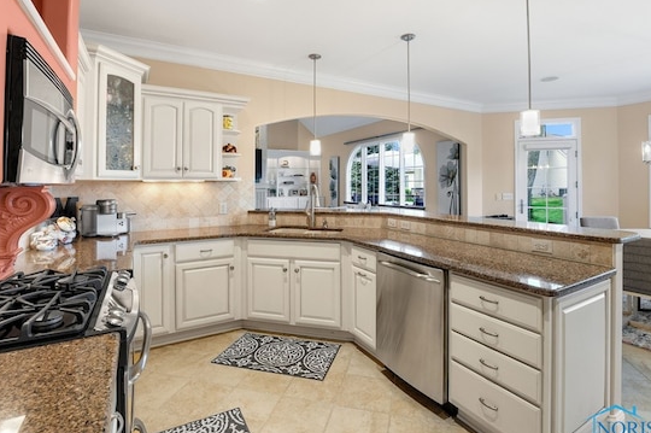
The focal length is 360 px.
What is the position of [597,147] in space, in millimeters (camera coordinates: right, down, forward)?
(4144, -1049, 5294)

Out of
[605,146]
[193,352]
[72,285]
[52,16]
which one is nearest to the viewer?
[72,285]

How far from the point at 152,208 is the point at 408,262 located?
99.6 inches

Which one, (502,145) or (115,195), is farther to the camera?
(502,145)

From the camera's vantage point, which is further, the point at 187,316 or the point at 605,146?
the point at 605,146

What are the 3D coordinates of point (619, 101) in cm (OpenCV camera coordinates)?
(438, -171, 515)

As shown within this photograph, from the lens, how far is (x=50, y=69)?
128 centimetres

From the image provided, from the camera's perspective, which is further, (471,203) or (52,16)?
(471,203)

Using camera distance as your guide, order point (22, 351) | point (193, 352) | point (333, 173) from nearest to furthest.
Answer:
point (22, 351), point (193, 352), point (333, 173)

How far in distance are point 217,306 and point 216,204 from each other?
1116 millimetres

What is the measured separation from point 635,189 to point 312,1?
5.40 meters

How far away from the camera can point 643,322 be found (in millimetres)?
3380

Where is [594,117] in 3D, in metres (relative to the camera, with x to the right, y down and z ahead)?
(4.11, -1.51, 5.28)

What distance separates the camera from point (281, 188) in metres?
7.70

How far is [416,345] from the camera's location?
223cm

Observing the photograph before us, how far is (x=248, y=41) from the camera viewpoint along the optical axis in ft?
10.9

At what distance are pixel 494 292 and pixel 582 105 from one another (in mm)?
5140

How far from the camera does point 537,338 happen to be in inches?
62.6

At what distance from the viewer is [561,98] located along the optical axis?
527 centimetres

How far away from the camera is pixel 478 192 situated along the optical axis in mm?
5612

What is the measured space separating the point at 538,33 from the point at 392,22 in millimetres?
1362

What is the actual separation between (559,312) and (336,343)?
191 cm

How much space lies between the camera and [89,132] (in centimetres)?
270
